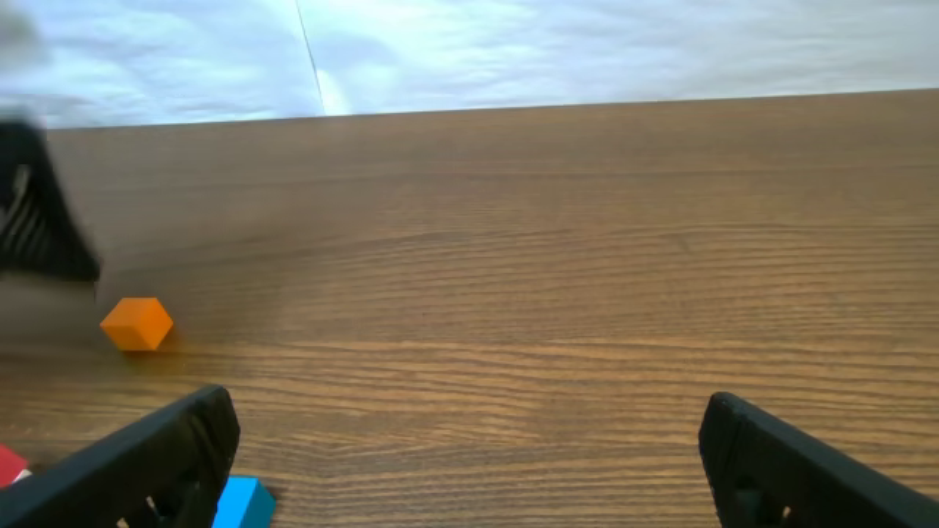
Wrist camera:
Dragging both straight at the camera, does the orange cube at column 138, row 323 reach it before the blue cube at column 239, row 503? no
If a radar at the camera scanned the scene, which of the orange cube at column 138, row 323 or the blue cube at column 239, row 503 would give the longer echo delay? the orange cube
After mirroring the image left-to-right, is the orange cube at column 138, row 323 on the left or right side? right
